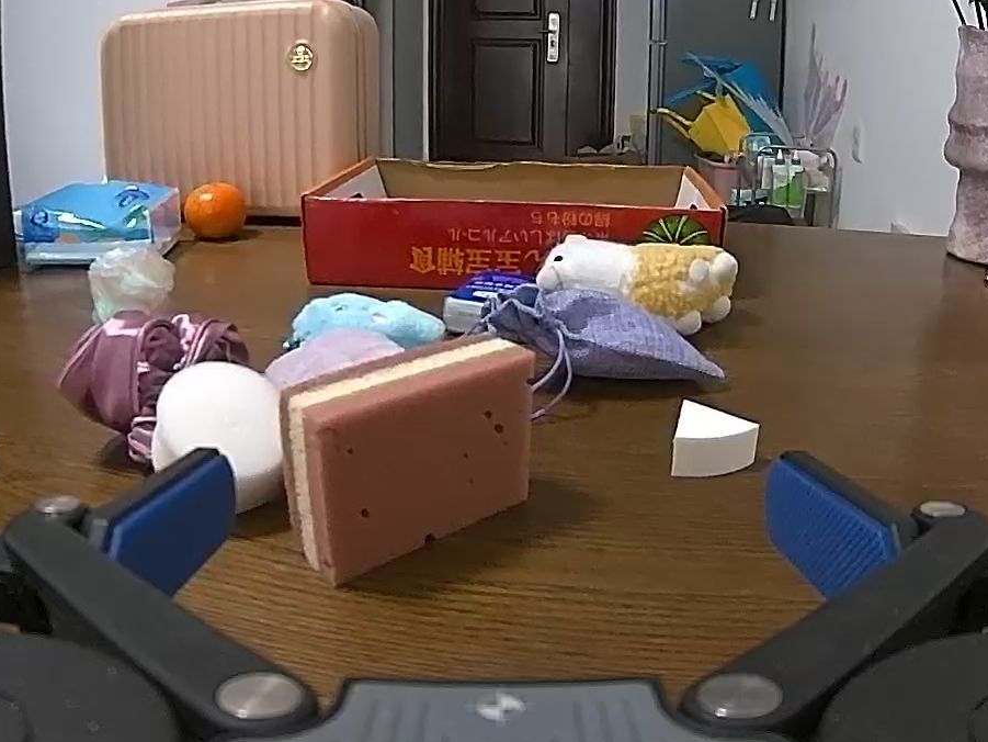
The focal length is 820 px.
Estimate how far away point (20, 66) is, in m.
3.191
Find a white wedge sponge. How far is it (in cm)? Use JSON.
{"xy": [711, 439], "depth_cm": 35.7}
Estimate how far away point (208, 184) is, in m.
0.850
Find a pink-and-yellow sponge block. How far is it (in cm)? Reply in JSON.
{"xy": [415, 456], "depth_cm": 29.2}
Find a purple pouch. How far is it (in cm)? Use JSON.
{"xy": [606, 340], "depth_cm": 44.5}
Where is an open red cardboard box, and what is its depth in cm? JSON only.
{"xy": [513, 236], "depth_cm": 61.8}
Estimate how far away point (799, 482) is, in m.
0.122
